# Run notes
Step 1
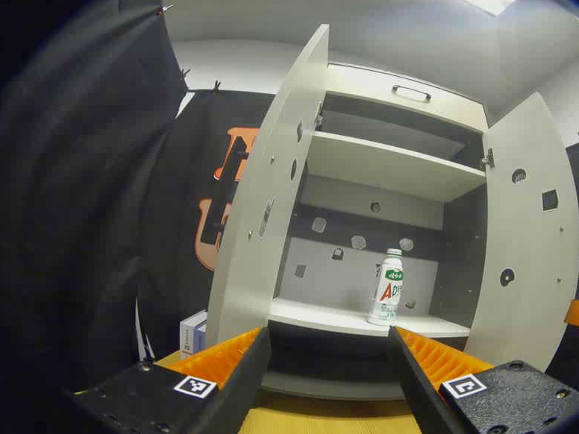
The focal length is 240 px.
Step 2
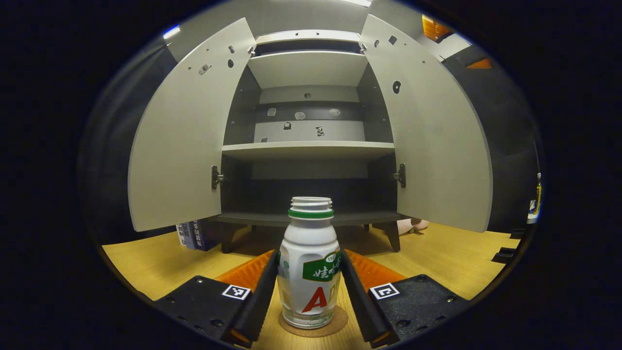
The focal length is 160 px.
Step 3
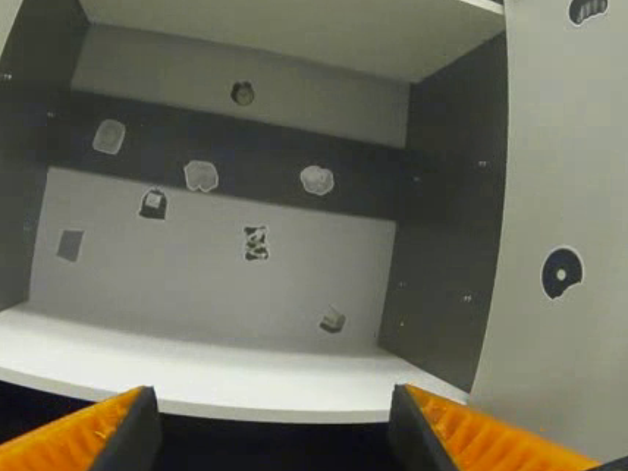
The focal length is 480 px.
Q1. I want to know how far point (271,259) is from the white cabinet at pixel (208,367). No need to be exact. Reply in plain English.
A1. About 215 mm apart.

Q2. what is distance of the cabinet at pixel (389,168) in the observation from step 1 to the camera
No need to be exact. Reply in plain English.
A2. The cabinet at pixel (389,168) in the observation from step 1 sits about 571 mm away.

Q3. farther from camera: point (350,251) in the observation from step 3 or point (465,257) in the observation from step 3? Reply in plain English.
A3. Point (350,251) in the observation from step 3 sits farther back.

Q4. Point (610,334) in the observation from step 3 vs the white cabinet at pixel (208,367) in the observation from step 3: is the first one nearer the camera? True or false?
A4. True

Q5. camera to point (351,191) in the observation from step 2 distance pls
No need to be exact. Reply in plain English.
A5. Its depth is about 602 mm.

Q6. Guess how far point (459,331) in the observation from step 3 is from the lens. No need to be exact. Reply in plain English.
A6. Point (459,331) in the observation from step 3 sits about 468 mm away.

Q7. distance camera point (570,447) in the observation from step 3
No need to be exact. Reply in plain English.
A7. 278 mm.

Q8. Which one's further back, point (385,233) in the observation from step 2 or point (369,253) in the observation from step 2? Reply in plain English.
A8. Point (385,233) in the observation from step 2 is deeper.

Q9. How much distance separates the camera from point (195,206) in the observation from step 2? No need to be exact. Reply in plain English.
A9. I'd say 255 mm.

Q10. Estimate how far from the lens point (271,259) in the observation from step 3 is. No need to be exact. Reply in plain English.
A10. About 626 mm.

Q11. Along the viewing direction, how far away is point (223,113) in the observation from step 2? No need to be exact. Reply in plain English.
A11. Somewhere near 340 mm.

